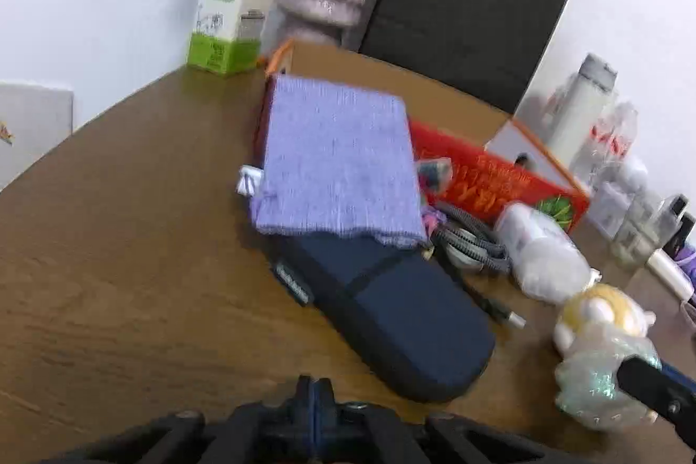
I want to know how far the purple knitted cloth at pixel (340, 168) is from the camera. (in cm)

22.1 centimeters

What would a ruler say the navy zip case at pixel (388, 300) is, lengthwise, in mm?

102 millimeters

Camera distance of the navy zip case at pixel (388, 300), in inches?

7.3 inches

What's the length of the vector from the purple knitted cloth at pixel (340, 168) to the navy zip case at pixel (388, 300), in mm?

86 millimeters

